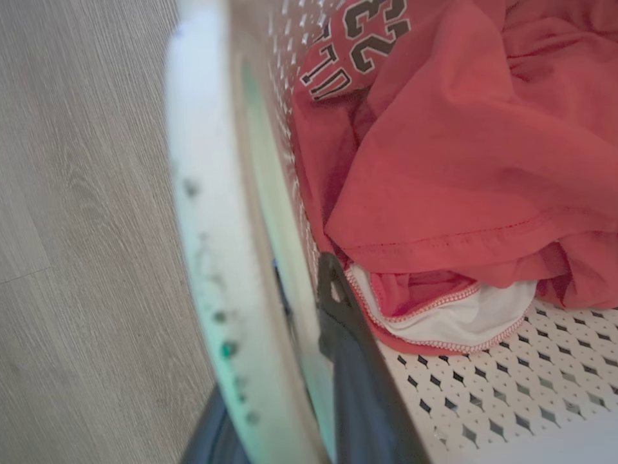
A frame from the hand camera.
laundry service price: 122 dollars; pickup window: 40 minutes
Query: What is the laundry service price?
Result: The laundry service price is 122 dollars.
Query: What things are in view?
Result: Basket, clothes, gripper, floor.
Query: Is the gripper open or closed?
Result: It's hard to tell here.
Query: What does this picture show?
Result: A dark gripper reaches over the pale rim of a white perforated basket with red and white clothing inside, standing on a grey wood-look floor.
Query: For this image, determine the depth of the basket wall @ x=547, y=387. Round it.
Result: Approx. 15 centimetres.
